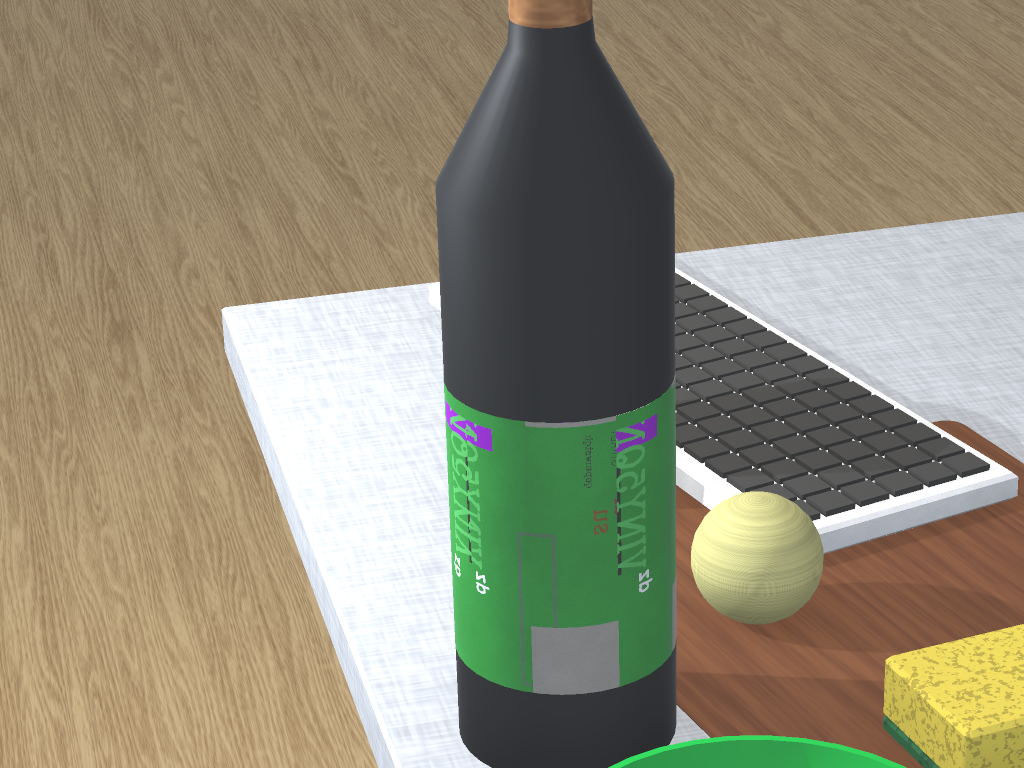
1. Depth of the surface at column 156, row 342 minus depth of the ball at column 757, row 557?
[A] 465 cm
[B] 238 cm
B
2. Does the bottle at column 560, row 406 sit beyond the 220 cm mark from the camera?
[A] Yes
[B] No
B
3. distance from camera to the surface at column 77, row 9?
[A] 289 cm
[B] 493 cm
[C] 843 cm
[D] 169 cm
B
